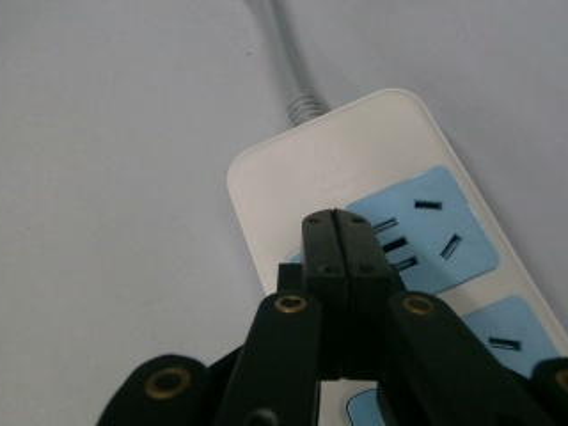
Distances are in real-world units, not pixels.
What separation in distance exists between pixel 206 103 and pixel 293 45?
4.7 centimetres

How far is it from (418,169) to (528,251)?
53mm

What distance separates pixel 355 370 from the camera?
0.247 feet

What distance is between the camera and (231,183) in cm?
12.8

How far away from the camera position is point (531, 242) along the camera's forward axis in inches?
5.16

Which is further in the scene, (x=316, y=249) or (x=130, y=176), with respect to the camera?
(x=130, y=176)

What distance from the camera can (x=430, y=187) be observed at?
11.4 centimetres

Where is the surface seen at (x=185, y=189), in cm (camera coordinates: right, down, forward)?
(-4.1, -1.0, 16.3)

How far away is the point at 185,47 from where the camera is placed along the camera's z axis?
0.610 ft

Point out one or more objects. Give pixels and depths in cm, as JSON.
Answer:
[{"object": "power strip", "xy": [334, 167], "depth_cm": 12.2}]

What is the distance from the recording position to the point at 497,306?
0.330 feet

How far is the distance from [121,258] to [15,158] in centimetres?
8.2

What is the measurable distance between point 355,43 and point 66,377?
0.180 metres

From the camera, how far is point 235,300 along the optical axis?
5.69 inches

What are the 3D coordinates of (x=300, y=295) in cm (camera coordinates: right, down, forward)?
(0.3, 1.5, 7.1)

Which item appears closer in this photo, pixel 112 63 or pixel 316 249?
pixel 316 249

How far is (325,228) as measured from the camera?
8.8cm
